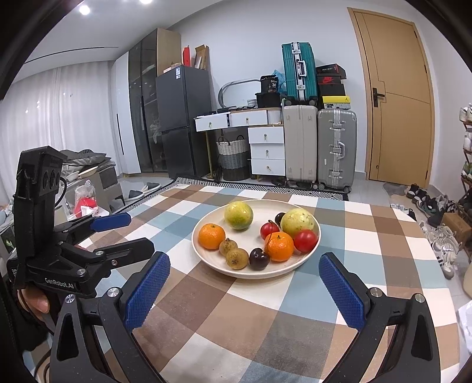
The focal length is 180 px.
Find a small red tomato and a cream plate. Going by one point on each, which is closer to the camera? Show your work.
Small red tomato: pixel (305, 241), depth: about 22.4 cm
Cream plate: pixel (248, 239), depth: about 28.7 cm
Depths: 22.4 < 28.7
Answer: small red tomato
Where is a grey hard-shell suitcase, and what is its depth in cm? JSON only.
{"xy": [336, 124], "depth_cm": 123.4}
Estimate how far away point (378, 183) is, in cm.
158.8
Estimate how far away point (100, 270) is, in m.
0.090
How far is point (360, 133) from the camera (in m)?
1.552
